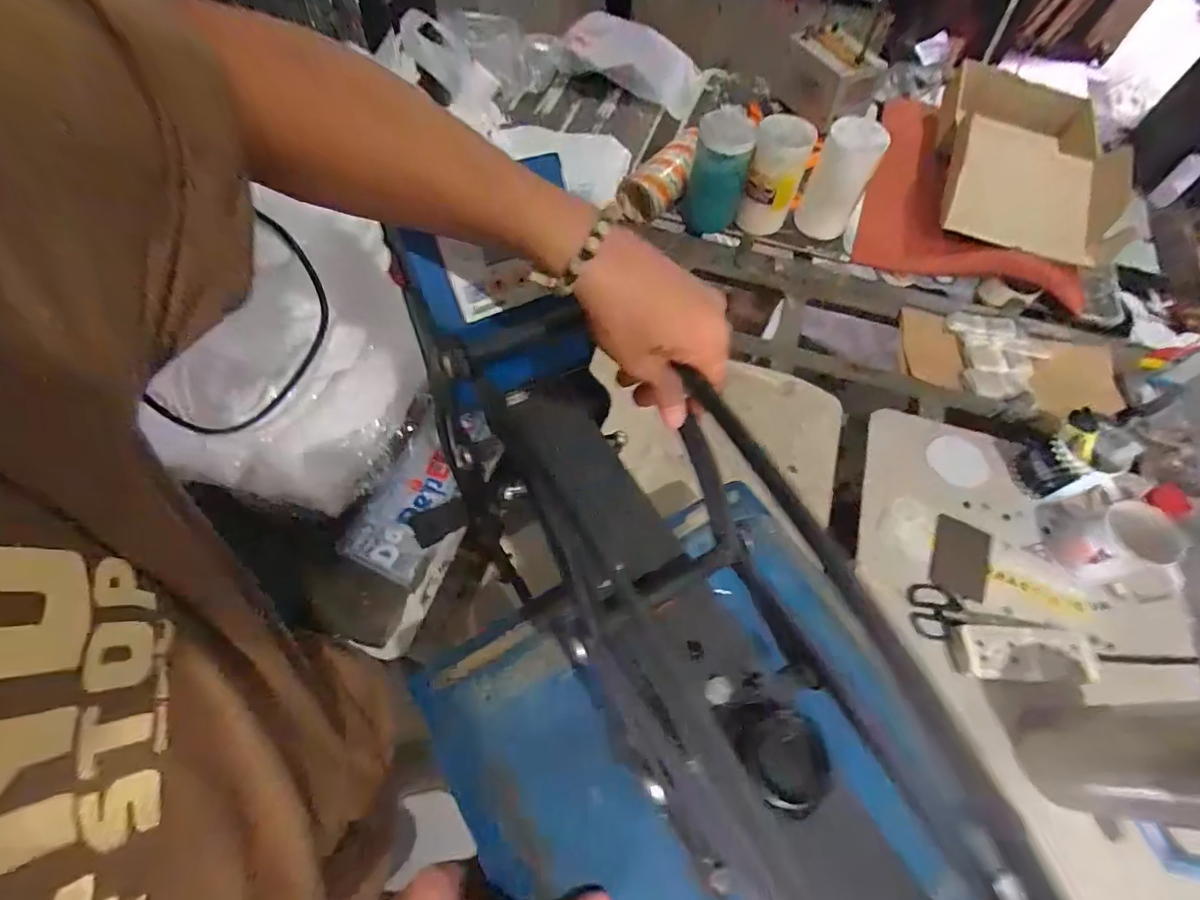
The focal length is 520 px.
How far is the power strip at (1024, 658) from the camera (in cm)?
61.4
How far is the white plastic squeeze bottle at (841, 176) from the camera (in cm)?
91.0
